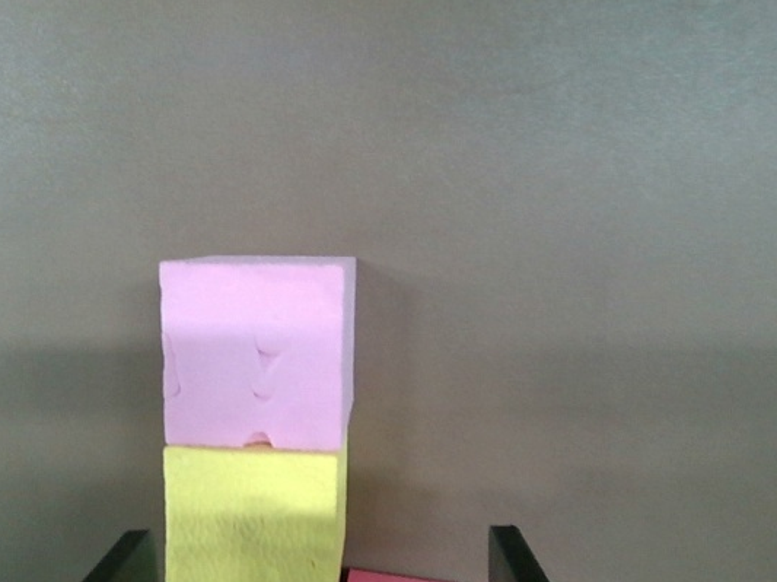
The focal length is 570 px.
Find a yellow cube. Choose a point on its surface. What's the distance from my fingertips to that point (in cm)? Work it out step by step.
Where the fingertips would meet: pixel (324, 534), depth ≈ 16.4 cm
Yellow cube: pixel (257, 517), depth ≈ 18.9 cm
Ahead = object depth - fingertip depth = 18.9 - 16.4 = 2.5 cm
Right of the fingertips ≈ -2.4 cm
Down from the fingertips ≈ 0.3 cm
Total distance = √(ahead² + right² + down²) = √(2.5² + (-2.4)² + 0.3²) = 3.5 cm
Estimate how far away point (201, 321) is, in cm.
18.2
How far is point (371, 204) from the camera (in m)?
0.229
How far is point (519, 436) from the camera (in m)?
0.242
